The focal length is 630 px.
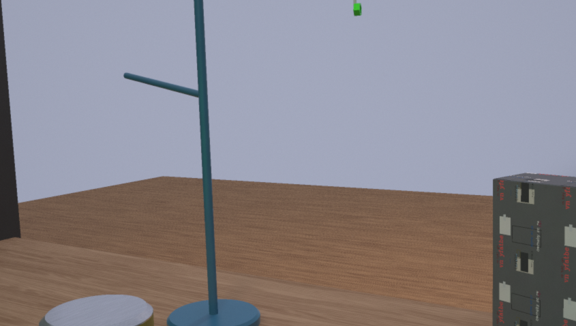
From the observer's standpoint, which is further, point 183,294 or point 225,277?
point 225,277

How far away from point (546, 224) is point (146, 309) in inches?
14.69

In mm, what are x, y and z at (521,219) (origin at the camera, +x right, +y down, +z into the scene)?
(223, 55, 606)

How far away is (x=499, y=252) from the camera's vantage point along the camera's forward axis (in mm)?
629

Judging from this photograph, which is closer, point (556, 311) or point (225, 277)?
point (556, 311)

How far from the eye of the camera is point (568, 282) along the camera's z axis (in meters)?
0.57

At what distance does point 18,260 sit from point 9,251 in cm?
7.4

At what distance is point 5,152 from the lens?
115.4 centimetres

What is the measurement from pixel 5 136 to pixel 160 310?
0.59 metres

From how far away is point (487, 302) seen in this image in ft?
8.22

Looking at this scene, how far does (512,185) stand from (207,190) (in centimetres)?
30.8

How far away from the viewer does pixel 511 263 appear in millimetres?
619

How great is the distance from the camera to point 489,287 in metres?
2.69

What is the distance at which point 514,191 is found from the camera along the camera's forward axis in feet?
2.00

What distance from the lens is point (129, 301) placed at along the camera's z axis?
444 mm

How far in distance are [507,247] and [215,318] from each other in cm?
30.9

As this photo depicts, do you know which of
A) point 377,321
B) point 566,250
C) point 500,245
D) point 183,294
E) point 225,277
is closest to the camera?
point 566,250

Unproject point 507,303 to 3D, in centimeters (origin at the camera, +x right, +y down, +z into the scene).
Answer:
(21.8, 14.0, 62.7)

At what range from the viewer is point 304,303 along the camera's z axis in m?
0.75

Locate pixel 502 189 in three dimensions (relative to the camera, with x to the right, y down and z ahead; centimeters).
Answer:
(21.0, 2.6, 62.0)

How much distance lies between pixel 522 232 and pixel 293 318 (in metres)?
0.26

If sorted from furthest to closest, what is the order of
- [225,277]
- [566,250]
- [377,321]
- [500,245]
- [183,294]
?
[225,277], [183,294], [377,321], [500,245], [566,250]
